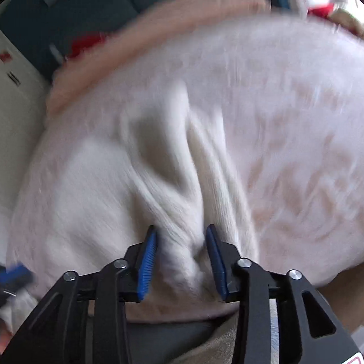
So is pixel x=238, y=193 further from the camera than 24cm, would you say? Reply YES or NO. NO
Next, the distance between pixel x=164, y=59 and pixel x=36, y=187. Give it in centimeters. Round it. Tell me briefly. From pixel x=164, y=59 to pixel x=36, y=187 it is 65cm.
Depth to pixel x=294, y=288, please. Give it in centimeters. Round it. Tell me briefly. Seen from the camera, pixel x=294, y=288 lies at a depth of 6cm.
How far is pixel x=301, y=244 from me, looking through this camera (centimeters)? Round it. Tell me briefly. The distance from the camera to pixel x=301, y=244 is 13cm.
